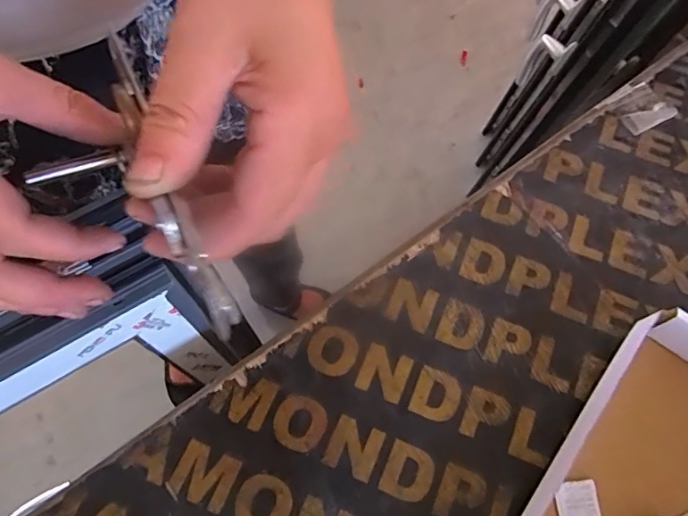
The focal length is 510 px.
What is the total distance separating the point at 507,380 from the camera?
0.34 metres

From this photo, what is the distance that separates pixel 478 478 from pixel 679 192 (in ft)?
0.92

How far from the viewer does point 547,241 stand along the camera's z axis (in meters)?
0.38

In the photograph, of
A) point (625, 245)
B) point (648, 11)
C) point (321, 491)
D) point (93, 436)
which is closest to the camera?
point (321, 491)

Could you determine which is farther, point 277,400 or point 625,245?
point 625,245

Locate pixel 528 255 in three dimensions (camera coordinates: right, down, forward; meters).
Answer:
(0.140, -0.001, 0.378)

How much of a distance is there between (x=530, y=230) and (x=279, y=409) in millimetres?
229

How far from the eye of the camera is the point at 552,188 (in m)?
0.40

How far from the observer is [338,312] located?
0.36 metres

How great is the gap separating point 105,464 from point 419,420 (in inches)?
7.95

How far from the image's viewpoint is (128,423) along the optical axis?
3.633 ft

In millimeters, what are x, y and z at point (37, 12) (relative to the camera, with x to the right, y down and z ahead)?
(-200, -160, 344)

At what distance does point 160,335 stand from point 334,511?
16.7 cm

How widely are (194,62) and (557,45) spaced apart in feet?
2.79

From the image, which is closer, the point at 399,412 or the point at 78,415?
the point at 399,412

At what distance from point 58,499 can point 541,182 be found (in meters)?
0.41

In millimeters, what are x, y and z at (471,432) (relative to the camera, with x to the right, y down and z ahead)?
(84, 115, 327)

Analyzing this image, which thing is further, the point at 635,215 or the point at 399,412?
the point at 635,215

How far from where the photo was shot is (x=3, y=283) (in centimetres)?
22.3

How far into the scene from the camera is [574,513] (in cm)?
29.7

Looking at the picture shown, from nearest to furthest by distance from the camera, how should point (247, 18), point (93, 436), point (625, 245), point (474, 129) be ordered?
point (247, 18) → point (625, 245) → point (93, 436) → point (474, 129)

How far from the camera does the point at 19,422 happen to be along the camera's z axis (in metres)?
1.16

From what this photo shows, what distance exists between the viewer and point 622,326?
356 millimetres
